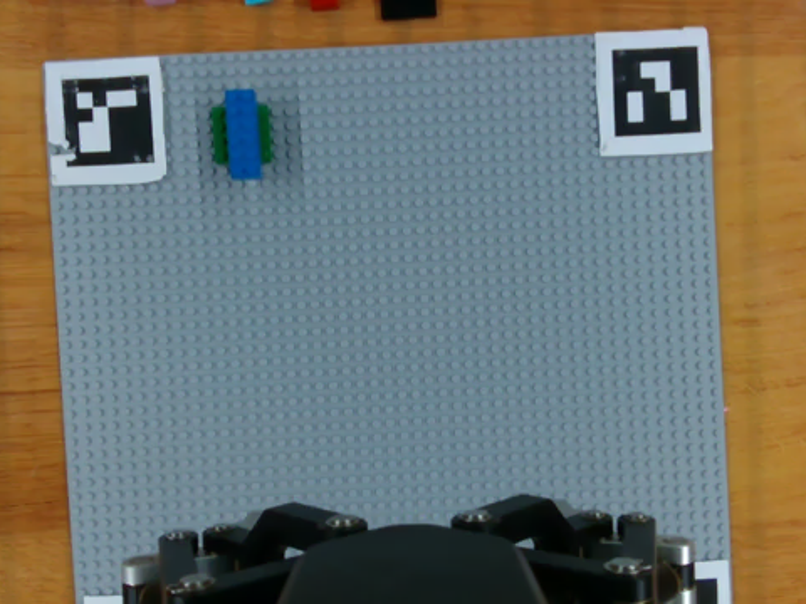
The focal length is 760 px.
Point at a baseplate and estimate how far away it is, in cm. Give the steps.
Pixel: (392, 334)
Opposite edges: (58, 330), (715, 291)
Size in the image = √((715 - 58)² + (330 - 291)²) = 658 px
Physical size ≈ 38.3 cm
Depth = focal length × physical size / size in the image = 760 × 38.3 / 658 = 44.2 cm
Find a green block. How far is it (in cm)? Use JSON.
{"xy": [219, 109], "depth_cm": 43.6}
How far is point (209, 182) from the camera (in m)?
0.44
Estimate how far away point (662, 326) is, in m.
0.44
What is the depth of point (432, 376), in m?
0.44
